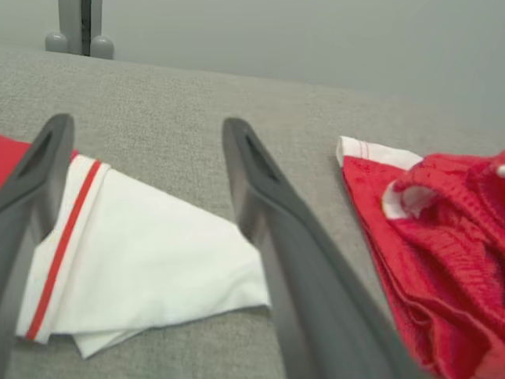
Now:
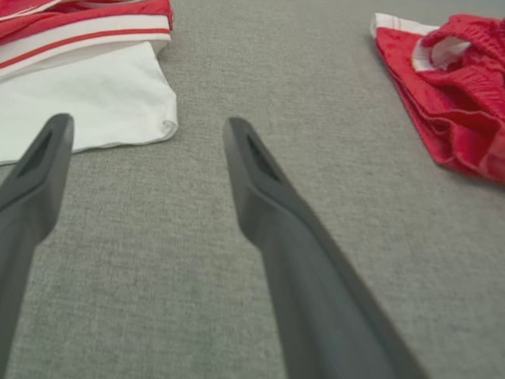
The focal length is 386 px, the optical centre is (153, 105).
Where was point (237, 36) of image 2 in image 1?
[191, 156]
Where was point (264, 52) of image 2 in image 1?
[220, 183]
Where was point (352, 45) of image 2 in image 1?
[317, 171]
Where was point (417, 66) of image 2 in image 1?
[388, 212]
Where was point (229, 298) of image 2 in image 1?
out of view
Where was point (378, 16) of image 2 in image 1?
[344, 141]
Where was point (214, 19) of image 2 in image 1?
[166, 129]
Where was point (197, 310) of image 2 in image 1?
out of view
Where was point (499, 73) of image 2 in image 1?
[480, 243]
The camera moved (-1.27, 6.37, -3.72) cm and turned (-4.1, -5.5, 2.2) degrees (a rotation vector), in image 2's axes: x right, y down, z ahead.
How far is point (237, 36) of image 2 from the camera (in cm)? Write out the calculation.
Match in image 1: (191, 156)
Lens distortion: small
Corrected for the turn = (191, 156) rotated by (4.1, 5.5, -2.2) degrees = (230, 126)
Shift in y = 126 − 36 = 90 px
Pixels from centre = 126 − 105 = 21 px
Depth = (focal length × move down − pixels from centre × move ahead) / shift = (386 × 6.37 − 21 × (-3.72)) / 90 = (2458.82 − (-78.12)) / 90 = 2536.94 / 90 = 28.2 cm
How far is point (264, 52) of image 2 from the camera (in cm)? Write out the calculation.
Match in image 1: (220, 183)
Lens distortion: small
Corrected for the turn = (220, 183) rotated by (4.1, 5.5, -2.2) degrees = (260, 153)
Shift in y = 153 − 52 = 101 px
Pixels from centre = 153 − 105 = 48 px
Depth = (focal length × move down − pixels from centre × move ahead) / shift = (386 × 6.37 − 48 × (-3.72)) / 101 = (2458.82 − (-178.56)) / 101 = 2637.38 / 101 = 26.1 cm
